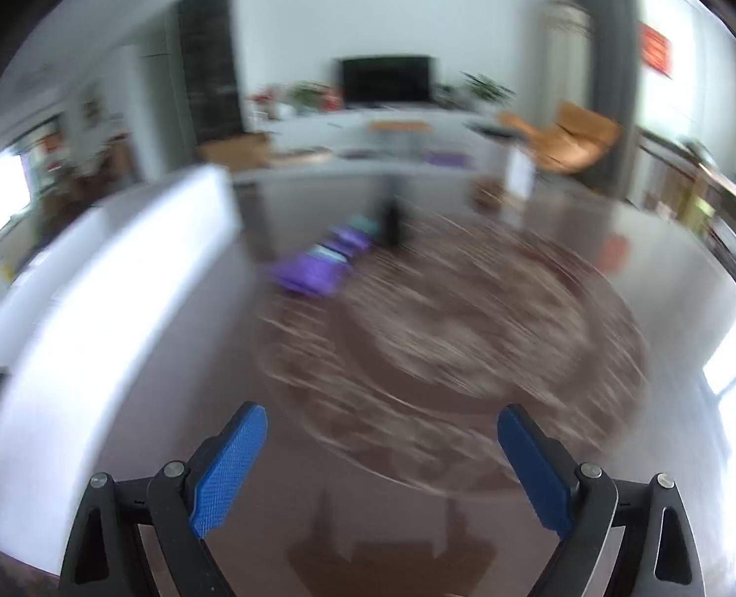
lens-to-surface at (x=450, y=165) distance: 2228 mm
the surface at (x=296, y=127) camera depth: 2621 mm
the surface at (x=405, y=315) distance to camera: 251 mm
